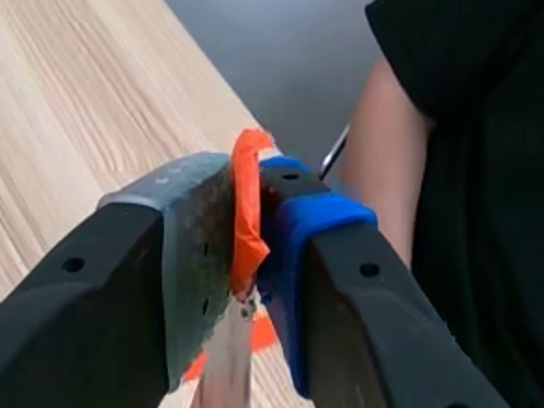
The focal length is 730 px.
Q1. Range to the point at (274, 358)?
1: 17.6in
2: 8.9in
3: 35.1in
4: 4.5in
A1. 1

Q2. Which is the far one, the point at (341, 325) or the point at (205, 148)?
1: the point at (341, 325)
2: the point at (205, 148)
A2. 2

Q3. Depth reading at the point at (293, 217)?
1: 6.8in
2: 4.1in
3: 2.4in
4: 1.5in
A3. 2

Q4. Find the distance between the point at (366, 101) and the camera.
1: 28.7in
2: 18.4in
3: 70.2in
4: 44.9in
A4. 1

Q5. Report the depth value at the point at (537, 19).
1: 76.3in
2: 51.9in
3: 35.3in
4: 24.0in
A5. 4

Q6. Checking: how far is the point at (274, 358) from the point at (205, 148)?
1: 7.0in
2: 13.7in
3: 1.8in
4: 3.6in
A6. 1

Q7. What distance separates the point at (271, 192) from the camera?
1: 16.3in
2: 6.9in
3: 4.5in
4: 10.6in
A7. 3

